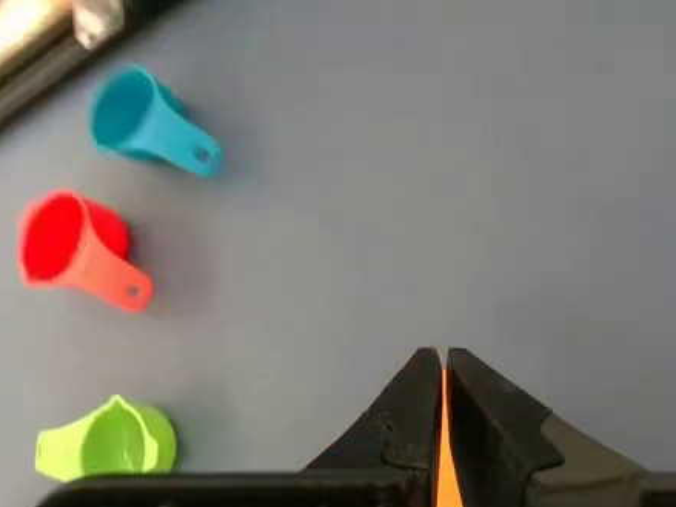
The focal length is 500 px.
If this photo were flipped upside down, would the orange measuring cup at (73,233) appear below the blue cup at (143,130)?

No.

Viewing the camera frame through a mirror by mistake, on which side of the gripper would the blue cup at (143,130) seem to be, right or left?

Right.

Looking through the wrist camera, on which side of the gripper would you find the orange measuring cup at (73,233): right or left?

Left.

